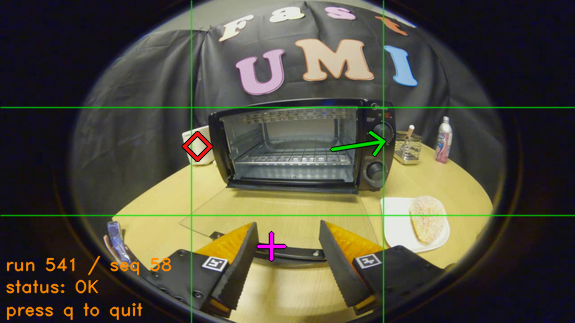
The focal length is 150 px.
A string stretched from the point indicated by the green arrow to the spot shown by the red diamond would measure 56.2 cm.
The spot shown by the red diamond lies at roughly 46.4 cm from the camera.
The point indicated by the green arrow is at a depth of 19.4 cm.
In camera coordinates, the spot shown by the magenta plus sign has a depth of 14.4 cm.
